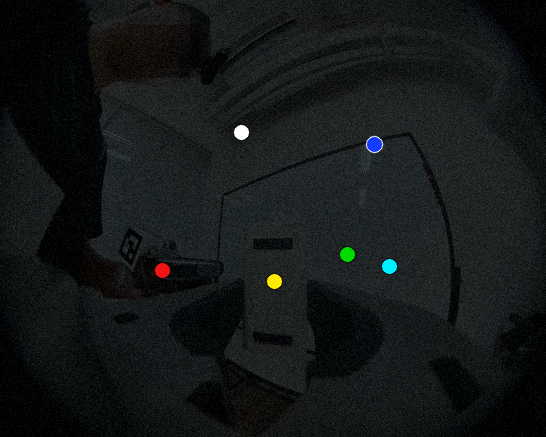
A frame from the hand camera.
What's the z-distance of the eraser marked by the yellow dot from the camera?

Approximately 0.093 meters.

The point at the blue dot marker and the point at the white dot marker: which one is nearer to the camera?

The nearer one is the point at the blue dot marker.

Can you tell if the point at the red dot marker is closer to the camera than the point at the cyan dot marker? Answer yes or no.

Yes

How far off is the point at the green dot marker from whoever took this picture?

The camera is 0.438 meters from the point at the green dot marker.

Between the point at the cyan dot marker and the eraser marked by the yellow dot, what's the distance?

They're about 0.492 meters apart.

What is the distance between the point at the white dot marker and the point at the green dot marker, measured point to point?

Around 2.033 meters, point to point.

